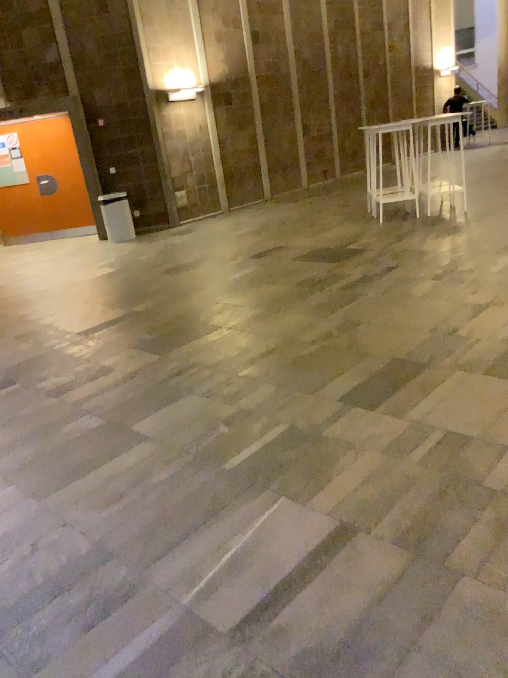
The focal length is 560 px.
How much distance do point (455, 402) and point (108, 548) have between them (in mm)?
1724

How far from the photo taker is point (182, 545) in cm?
205

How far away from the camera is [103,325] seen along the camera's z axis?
4.80 meters

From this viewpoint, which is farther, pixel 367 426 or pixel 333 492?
pixel 367 426

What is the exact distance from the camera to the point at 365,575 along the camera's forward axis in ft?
5.91

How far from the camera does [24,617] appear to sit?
1.84m

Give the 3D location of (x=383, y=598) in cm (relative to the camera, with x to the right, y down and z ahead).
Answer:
(40, 81, 170)

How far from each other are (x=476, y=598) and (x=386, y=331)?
225 centimetres

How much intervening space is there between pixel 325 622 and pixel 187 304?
360 cm

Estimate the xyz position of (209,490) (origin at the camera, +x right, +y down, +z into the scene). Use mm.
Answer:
(-184, 666, 2365)

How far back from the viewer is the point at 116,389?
3.53 meters

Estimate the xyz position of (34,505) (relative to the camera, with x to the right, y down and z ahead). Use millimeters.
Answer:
(-953, 760, 2451)

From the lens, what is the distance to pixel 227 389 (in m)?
3.30

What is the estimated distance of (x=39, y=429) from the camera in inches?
124

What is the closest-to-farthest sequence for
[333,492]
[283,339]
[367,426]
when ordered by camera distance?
[333,492] → [367,426] → [283,339]

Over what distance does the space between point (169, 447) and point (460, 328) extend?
2.02m

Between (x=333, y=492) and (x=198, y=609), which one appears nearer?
(x=198, y=609)

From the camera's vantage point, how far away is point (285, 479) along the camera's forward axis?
7.75ft

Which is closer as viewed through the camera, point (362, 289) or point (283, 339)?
point (283, 339)

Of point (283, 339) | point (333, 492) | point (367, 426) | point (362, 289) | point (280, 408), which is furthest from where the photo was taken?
point (362, 289)

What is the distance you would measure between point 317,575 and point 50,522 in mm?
1156

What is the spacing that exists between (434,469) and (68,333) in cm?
342

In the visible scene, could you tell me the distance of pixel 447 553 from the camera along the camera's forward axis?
1.84 m
